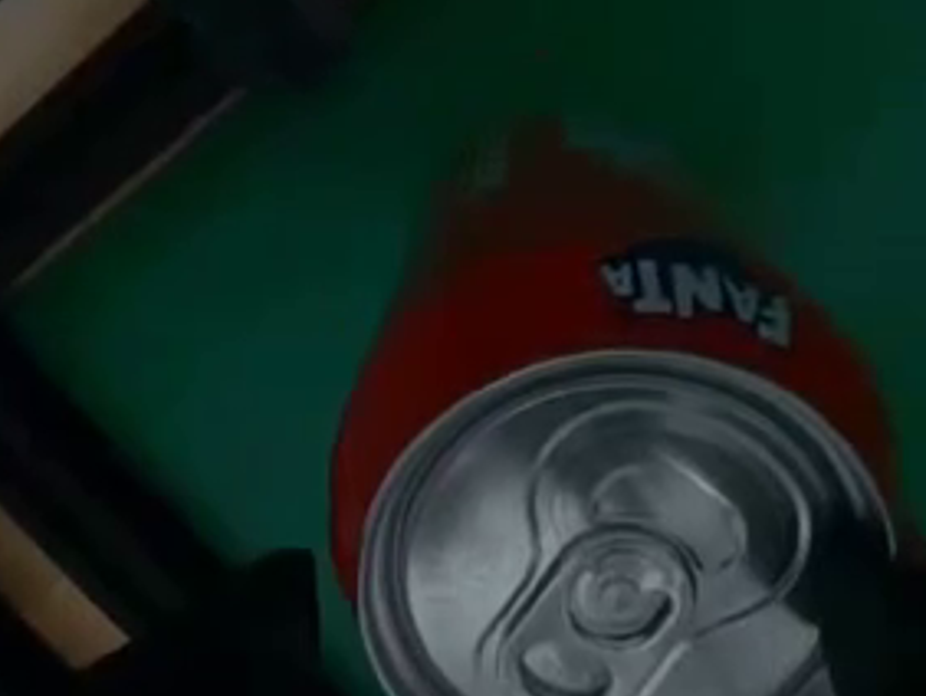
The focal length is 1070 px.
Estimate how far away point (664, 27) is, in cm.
20.6
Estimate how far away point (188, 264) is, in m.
0.23
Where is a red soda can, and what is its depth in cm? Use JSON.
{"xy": [612, 431], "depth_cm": 10.5}
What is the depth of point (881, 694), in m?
0.09
